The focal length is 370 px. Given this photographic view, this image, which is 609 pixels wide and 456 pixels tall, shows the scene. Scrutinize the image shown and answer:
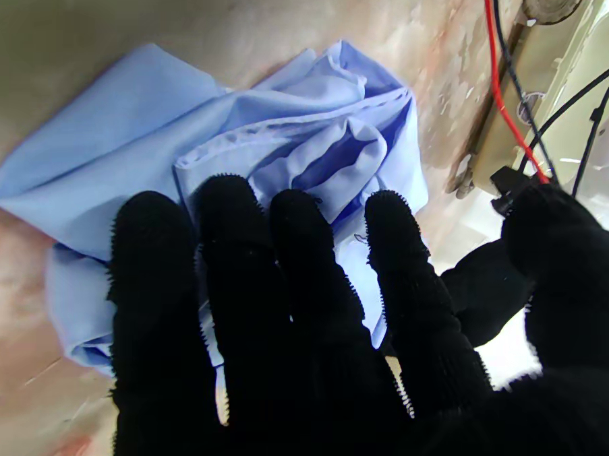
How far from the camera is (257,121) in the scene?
0.133 meters

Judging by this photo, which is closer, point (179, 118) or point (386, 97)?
point (179, 118)

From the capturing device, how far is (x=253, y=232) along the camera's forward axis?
10.8 centimetres

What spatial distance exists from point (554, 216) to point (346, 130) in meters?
0.098

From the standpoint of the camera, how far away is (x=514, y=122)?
0.437 metres

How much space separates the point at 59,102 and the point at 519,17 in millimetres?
449

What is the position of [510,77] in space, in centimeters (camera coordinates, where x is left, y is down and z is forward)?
(-25.3, -18.6, 42.2)

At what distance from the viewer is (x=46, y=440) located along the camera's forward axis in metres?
0.157

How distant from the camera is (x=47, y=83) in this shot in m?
0.103

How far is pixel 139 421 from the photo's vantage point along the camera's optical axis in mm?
86

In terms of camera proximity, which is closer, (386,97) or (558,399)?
(558,399)

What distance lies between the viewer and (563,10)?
1.179 feet

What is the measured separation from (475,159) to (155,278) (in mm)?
509

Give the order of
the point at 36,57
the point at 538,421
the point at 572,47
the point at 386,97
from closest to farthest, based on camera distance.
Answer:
the point at 538,421 < the point at 36,57 < the point at 386,97 < the point at 572,47

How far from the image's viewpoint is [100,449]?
0.186 metres

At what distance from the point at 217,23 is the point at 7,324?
0.379 feet

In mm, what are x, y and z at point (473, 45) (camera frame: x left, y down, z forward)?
(-162, -175, 334)

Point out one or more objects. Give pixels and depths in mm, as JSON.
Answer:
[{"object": "cloth", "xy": [146, 138], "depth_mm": 112}]
